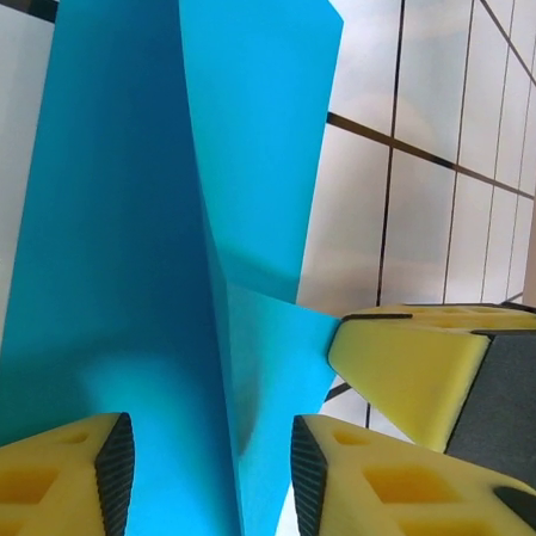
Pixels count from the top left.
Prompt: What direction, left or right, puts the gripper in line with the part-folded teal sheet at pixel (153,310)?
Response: left

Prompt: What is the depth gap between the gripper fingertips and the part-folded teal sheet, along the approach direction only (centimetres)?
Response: 2.1

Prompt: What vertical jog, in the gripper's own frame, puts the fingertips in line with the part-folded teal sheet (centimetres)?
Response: up by 1.6

